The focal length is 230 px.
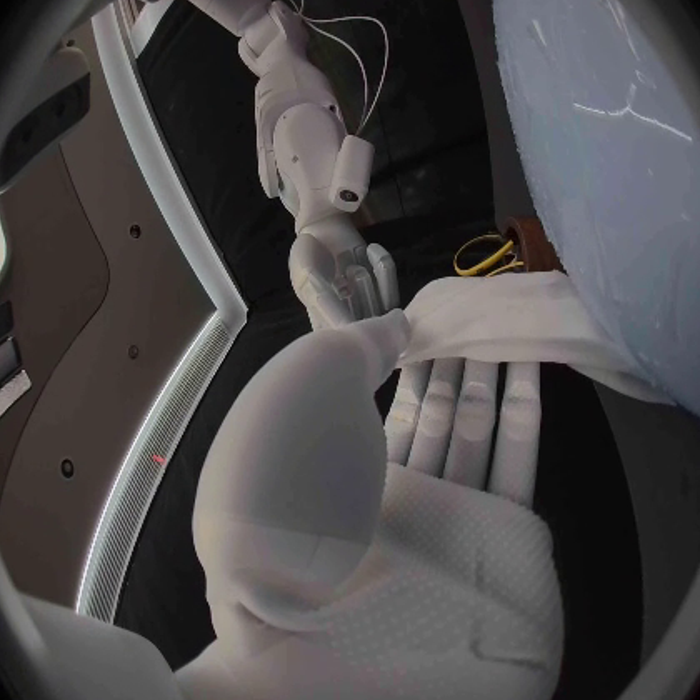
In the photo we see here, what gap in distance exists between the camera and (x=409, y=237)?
1.075 meters

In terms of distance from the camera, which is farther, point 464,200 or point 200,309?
point 200,309

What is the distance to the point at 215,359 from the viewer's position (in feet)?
4.405

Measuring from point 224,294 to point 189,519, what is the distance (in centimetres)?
115.6

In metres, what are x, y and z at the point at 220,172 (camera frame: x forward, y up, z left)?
(1.056, 0.841, 0.764)

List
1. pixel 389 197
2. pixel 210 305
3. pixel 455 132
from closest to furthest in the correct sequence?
pixel 455 132, pixel 389 197, pixel 210 305

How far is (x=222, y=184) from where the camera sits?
1.098 meters

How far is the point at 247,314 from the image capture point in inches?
63.52

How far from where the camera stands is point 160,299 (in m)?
1.002

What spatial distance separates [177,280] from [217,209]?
1.440ft

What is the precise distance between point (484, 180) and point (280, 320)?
125.6 centimetres

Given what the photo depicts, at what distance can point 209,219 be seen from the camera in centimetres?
124.5

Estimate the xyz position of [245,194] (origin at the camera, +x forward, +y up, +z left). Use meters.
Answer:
(1.122, 0.728, 0.608)

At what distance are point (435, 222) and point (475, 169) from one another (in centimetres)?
28.6

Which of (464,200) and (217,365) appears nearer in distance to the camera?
(464,200)

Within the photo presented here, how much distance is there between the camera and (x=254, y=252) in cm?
134.3

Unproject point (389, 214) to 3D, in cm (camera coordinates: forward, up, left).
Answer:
(103.0, 53.9, -19.1)

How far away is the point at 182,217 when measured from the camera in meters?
1.100

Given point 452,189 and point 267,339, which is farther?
point 267,339

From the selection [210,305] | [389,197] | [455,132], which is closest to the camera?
[455,132]

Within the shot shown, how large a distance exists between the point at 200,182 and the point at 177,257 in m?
0.409

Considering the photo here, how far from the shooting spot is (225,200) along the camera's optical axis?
45.63 inches

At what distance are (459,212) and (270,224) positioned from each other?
102.7cm
